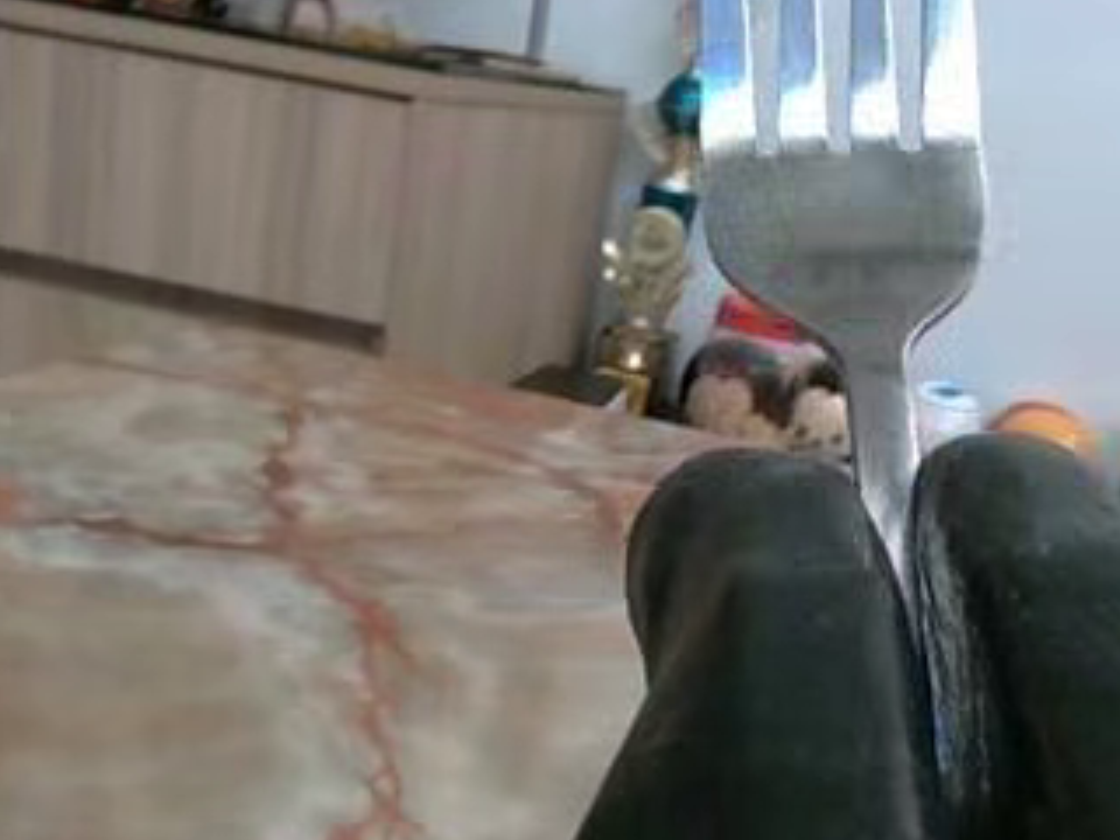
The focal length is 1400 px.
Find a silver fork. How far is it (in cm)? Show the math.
Location: (848, 236)
Edges: (706, 156), (979, 145)
Size in pixels = √((979 - 706)² + (156 - 145)²) = 273 px
Real size ≈ 2.3 cm
Distance from the camera = focal length × real size / size in pixels = 1400 × 2.3 / 273 = 11.8 cm
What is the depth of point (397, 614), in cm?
47.2
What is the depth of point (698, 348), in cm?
147.4
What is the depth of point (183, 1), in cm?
95.3
